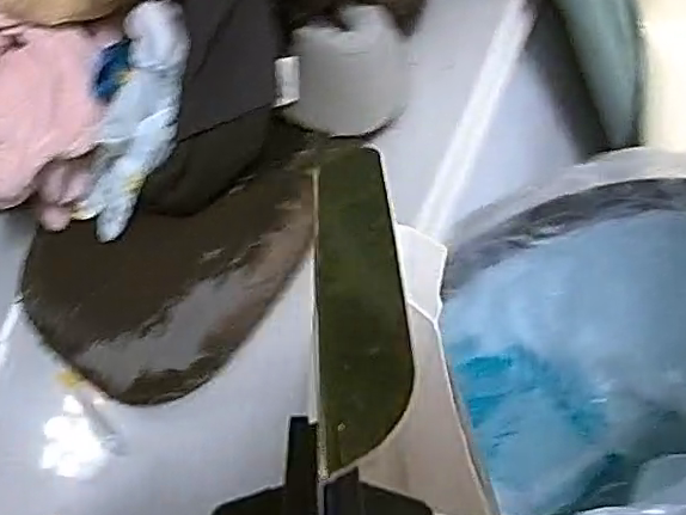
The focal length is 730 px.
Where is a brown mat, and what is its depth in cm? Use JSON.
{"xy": [165, 311], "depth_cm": 51.6}
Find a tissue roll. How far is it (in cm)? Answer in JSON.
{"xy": [349, 71], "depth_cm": 47.6}
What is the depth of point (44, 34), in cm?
60.1
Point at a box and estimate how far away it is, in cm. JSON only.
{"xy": [355, 298], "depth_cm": 12.3}
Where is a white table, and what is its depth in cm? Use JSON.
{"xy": [177, 466], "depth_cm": 47.7}
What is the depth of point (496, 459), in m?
0.337
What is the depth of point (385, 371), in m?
0.113
